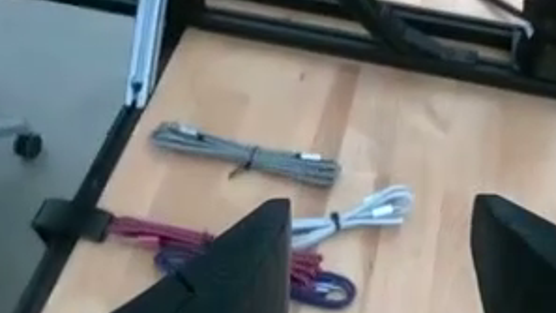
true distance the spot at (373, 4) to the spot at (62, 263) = 13.5 in
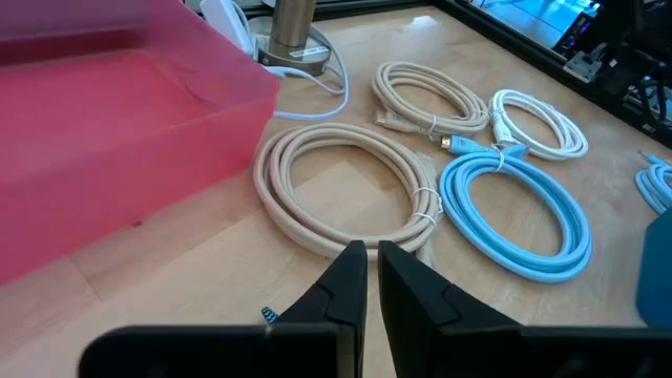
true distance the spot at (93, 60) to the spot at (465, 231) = 13.8 in
